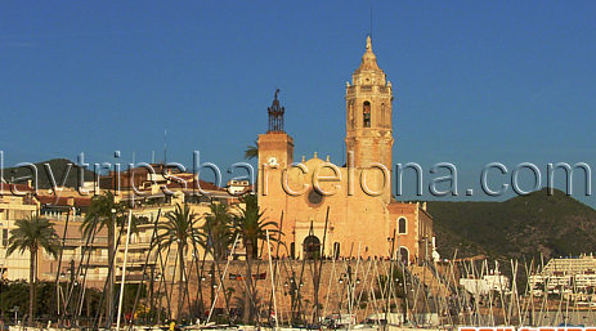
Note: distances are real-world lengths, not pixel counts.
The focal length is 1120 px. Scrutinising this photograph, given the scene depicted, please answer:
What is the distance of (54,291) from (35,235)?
359 cm

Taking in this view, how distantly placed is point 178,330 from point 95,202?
1874cm

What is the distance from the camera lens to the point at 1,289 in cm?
7612

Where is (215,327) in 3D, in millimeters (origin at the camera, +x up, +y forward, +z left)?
(-9425, 64818, 4786)

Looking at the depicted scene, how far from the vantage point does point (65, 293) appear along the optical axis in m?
71.3

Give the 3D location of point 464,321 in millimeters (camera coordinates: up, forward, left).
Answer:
(-10471, 75604, -11149)

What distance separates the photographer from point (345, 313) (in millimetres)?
79503

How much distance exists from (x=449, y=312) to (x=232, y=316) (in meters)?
15.6

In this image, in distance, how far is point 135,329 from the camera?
59.7 m

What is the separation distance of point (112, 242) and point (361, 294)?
19.8 m

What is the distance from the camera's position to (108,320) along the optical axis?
56.4m

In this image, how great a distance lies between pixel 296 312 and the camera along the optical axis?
7969 cm

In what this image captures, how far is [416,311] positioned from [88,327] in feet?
88.1

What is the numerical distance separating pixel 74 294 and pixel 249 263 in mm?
11340

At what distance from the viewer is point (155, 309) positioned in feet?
257

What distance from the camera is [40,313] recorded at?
76.2 meters

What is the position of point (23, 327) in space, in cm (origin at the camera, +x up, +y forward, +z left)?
(-854, 5836, 1443)

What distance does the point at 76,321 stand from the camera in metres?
59.2
